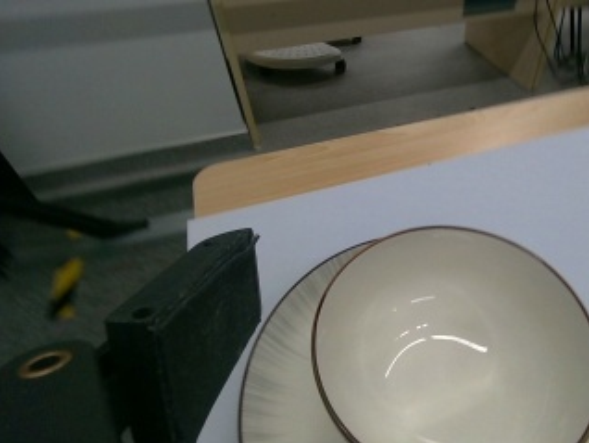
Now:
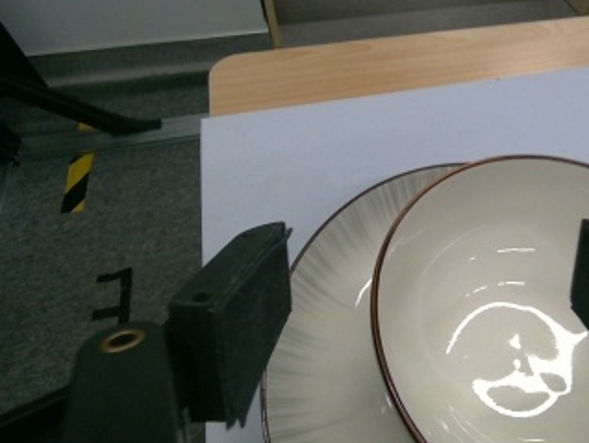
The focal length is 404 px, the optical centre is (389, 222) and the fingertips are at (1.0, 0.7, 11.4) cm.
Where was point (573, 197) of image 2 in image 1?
[474, 258]
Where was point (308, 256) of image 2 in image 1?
[273, 320]
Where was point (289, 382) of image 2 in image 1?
[261, 421]
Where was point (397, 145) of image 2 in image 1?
[347, 226]
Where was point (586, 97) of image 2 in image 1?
[501, 172]
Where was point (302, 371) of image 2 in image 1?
[271, 413]
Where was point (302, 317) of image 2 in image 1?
[270, 369]
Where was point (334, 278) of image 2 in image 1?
[296, 336]
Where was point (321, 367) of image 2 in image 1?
[287, 409]
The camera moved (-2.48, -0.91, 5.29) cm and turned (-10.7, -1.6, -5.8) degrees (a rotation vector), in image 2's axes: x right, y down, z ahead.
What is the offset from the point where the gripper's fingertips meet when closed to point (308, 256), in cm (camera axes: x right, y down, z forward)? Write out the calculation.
In image 1: (273, 320)
Lens distortion: small
Corrected for the turn = (273, 320) rotated by (10.7, 1.6, 5.8) degrees = (283, 231)
Disparity in x = 283 − 308 = -25 px
Pixels from centre = 283 − 389 = -106 px
Depth = (focal length × move right − pixels from centre × move ahead) ÷ disparity = (404 × (-2.48) − (-106) × 5.29) ÷ (-25) = (-1001.92 − (-560.74)) ÷ (-25) = -441.18 ÷ (-25) = 17.6 cm
Right of the camera = (x − centre x) × depth ÷ focal length = (308 − 389) × 17.6 ÷ 404 = -3.5 cm
Down from the camera = (y − centre y) × depth ÷ focal length = (256 − 222) × 17.6 ÷ 404 = 1.5 cm
From the fingertips = (right, down, depth) − fingertips = (-3.5, 1.5, 17.6) − (1.0, 0.7, 11.4) = (-4.5, 0.8, 6.2) cm
Between the fingers? no
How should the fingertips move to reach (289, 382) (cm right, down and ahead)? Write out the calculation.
In image 1: (261, 421)
Lens distortion: small
Corrected for the turn = (261, 421) rotated by (10.7, 1.6, 5.8) degrees = (267, 321)
Disparity in y = 321 − 382 = -61 px
Pixels from centre = 321 − 222 = 99 px
Depth = (focal length × move down − pixels from centre × move ahead) ÷ disparity = (404 × (-0.91) − 99 × 5.29) ÷ (-61) = (-367.64 − 523.71) ÷ (-61) = -891.35 ÷ (-61) = 14.6 cm
Right of the camera = (x − centre x) × depth ÷ focal length = (289 − 389) × 14.6 ÷ 404 = -3.6 cm
Down from the camera = (y − centre y) × depth ÷ focal length = (382 − 222) × 14.6 ÷ 404 = 5.8 cm
From the fingertips = (right, down, depth) − fingertips = (-3.6, 5.8, 14.6) − (1.0, 0.7, 11.4) = (-4.6, 5.1, 3.2) cm
Between the fingers? no
